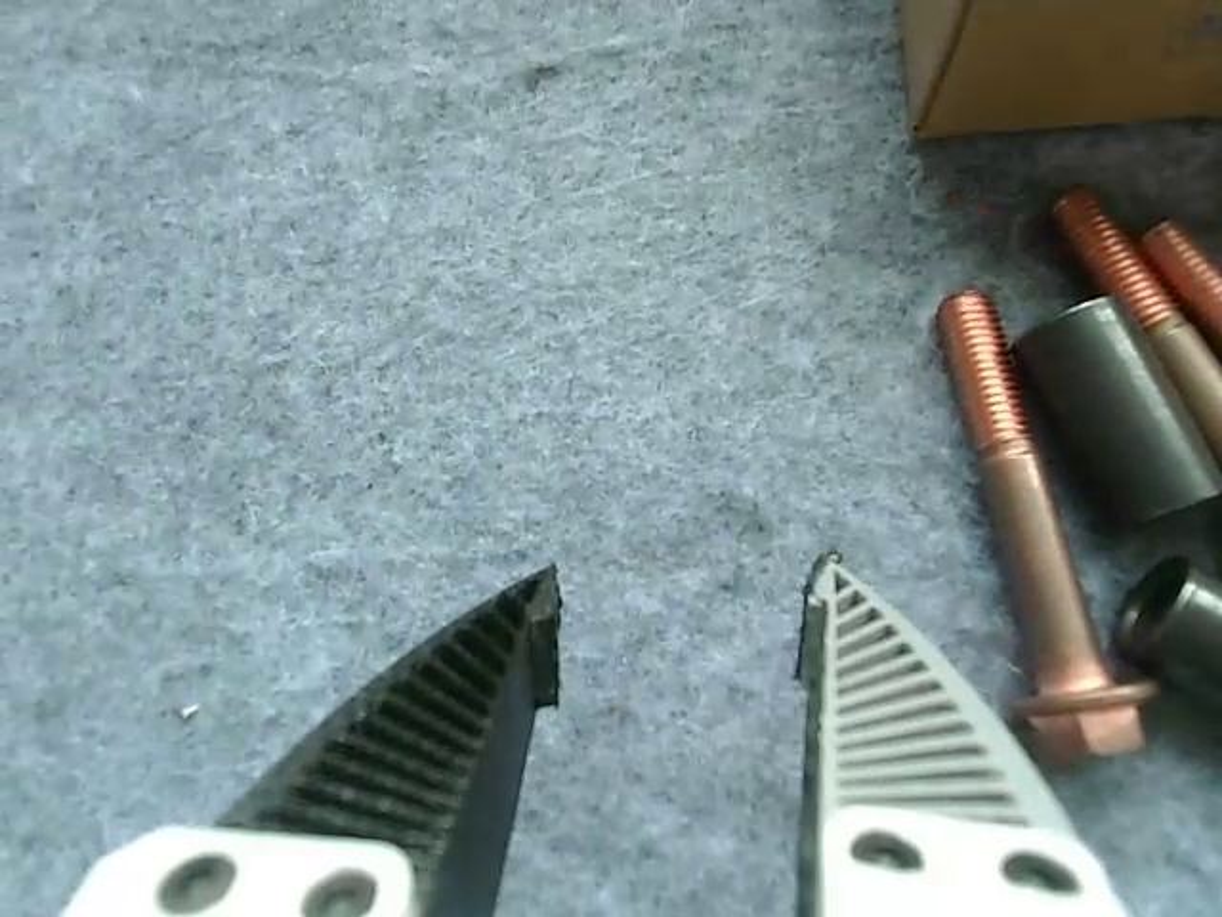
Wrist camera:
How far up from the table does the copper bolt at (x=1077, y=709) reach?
1.5 centimetres.
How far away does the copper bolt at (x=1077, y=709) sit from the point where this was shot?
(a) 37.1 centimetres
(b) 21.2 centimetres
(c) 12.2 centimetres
(c) 12.2 centimetres
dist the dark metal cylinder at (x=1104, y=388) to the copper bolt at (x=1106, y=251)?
2.8 centimetres.
